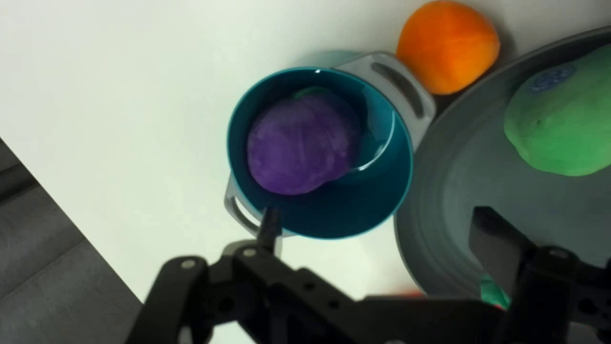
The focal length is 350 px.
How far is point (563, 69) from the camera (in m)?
0.20
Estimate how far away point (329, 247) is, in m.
0.34
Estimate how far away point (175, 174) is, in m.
0.35
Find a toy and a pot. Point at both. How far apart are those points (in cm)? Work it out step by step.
Toy: pixel (303, 143), depth ≈ 21.8 cm
Pot: pixel (339, 217), depth ≈ 24.9 cm
Gap in the image plane ≈ 5.6 cm
Depth gap = 24.9 - 21.8 = 3.1 cm
Straight-line distance = √(gap in the image plane² + depth gap²) = √(5.6² + 3.1²) = 6.4 cm
